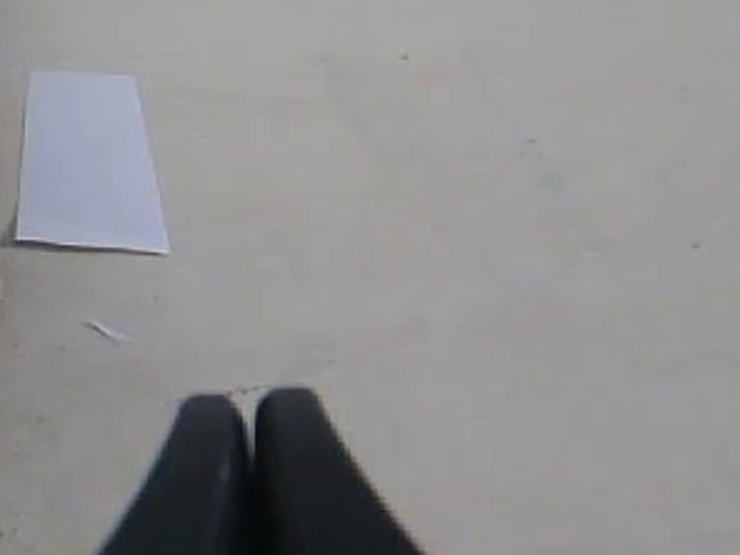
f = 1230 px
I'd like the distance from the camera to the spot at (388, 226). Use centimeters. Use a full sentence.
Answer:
From the lens, the spot at (388, 226) is about 42.2 centimeters away.
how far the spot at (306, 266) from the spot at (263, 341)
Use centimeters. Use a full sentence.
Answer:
The straight-line distance between the spot at (306, 266) and the spot at (263, 341) is 3.8 centimeters.
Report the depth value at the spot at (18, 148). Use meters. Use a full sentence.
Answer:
The range from the camera to the spot at (18, 148) is 0.435 meters.
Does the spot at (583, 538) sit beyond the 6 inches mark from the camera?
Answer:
yes
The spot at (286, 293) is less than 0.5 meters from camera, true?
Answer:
yes
